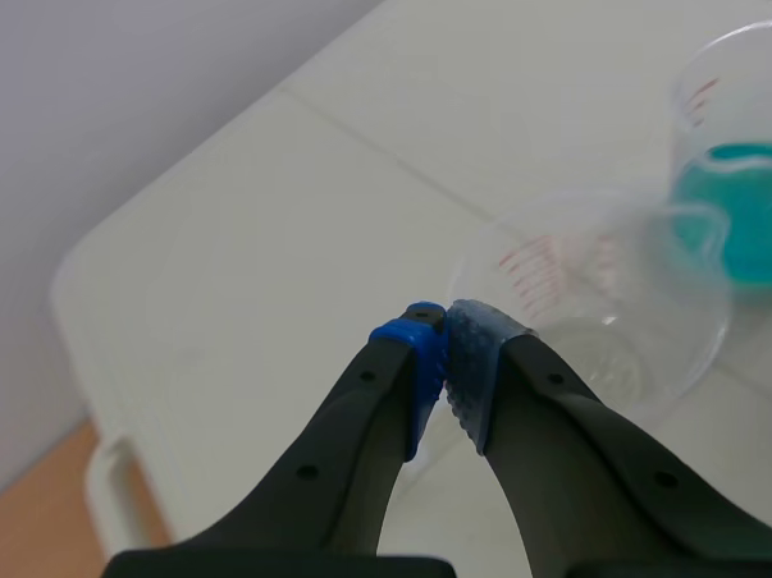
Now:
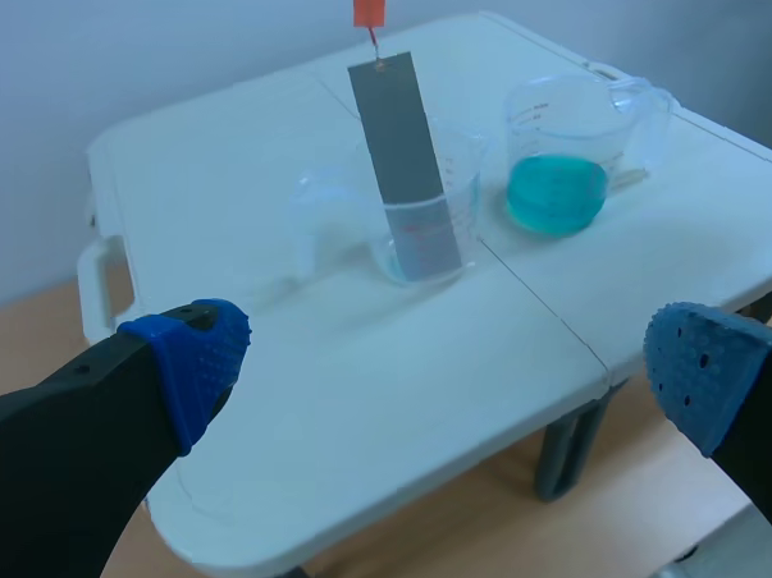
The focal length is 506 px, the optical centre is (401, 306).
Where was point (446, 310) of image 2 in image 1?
hidden
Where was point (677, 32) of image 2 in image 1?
out of view
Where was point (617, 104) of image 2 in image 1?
out of view
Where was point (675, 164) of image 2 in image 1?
out of view
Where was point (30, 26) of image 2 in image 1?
out of view
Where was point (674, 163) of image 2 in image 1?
out of view
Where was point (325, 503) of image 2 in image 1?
out of view
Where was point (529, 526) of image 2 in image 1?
out of view
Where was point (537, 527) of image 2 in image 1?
out of view
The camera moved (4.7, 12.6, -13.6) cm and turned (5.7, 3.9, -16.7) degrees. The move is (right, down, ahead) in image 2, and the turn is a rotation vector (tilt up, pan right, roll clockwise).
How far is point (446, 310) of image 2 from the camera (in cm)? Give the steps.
In image 1: hidden, so can't triangulate
Estimated depth ≈ 35.0 cm
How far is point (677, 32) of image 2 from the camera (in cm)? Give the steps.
In image 1: out of view, so can't triangulate
Estimated depth ≈ 105.1 cm
